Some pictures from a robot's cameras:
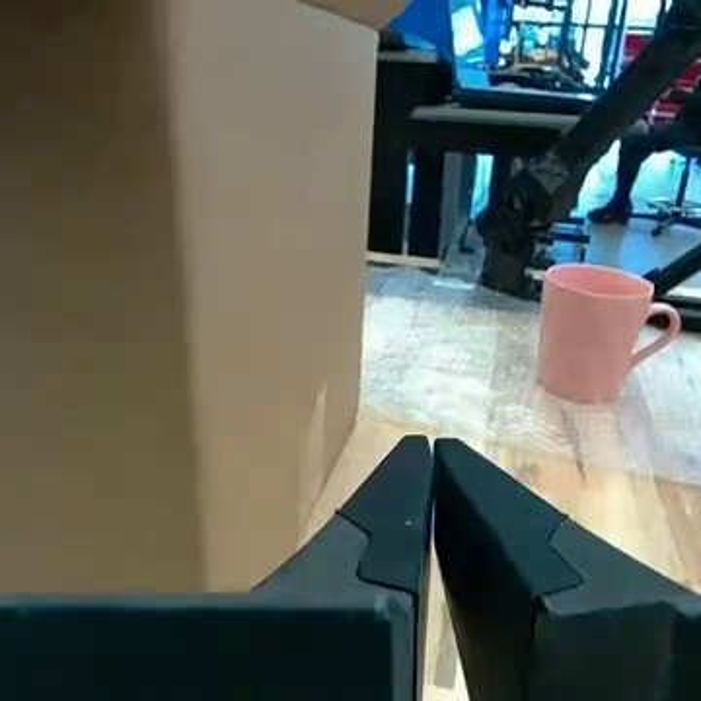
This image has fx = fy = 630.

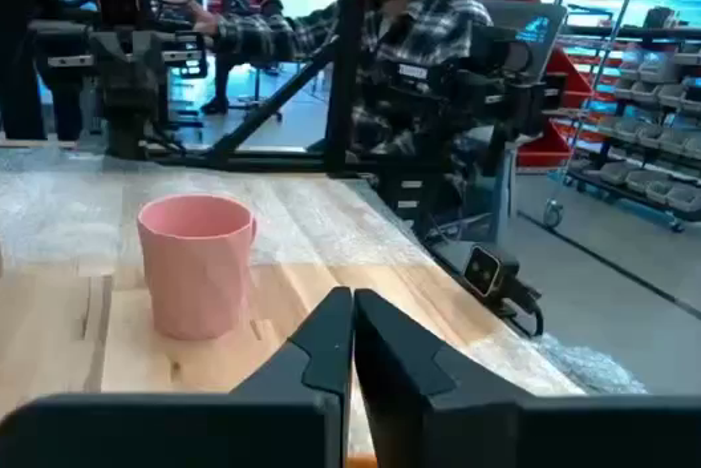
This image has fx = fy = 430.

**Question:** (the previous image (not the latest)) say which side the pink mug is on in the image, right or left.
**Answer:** right

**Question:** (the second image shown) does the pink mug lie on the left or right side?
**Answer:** left

